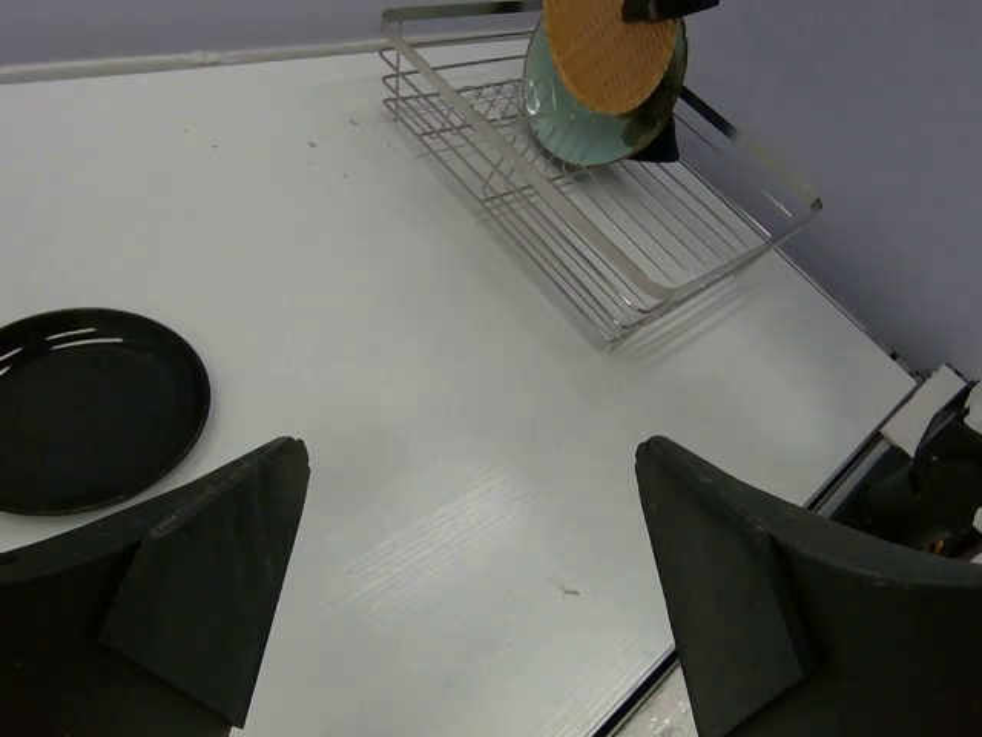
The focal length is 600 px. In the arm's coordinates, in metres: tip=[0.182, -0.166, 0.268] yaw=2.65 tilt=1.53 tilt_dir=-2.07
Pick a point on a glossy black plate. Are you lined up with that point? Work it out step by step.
Glossy black plate: at (103, 387)
Spot straight below the gripper: (358, 659)
Error right in the picture: about -0.189 m
Error up in the picture: about 0.153 m
Picture right, in the arm's axes = (cos(yaw), sin(yaw)) = (cos(2.65), sin(2.65)) = (-0.882, 0.472)
Picture up, in the arm's axes = (-sin(yaw), cos(yaw)) = (-0.472, -0.882)
Move = error right * picture right + error up * picture up = -0.189 * (-0.882, 0.472) + 0.153 * (-0.472, -0.882) = (0.094, -0.224) m
Target = tip + move = (0.182, -0.166) + (0.094, -0.224) = (0.276, -0.390) m
Distance to move = sqrt(0.094^2 + (-0.224)^2) = 0.243 m
Lined up (within 0.02 m)? 0.243 >= 0.02, so no
